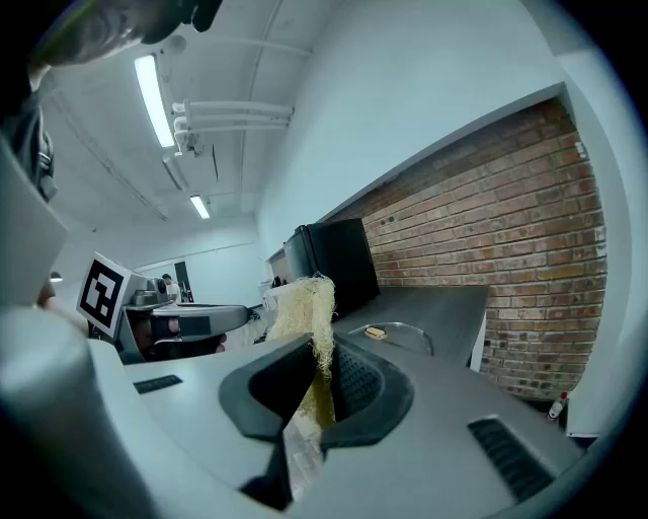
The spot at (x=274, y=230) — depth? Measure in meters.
2.726 meters

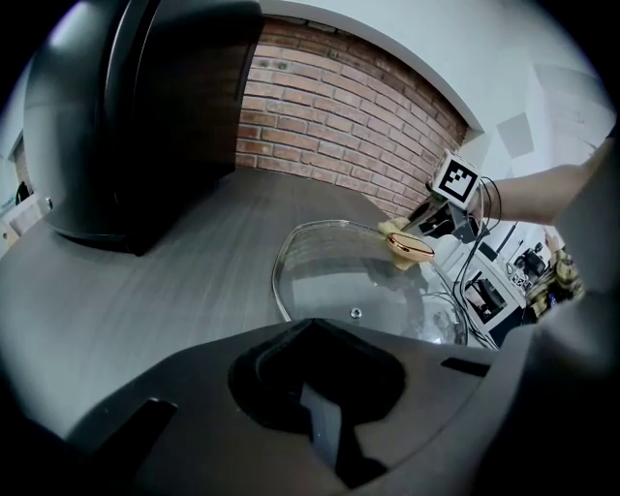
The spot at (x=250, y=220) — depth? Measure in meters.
0.238 meters

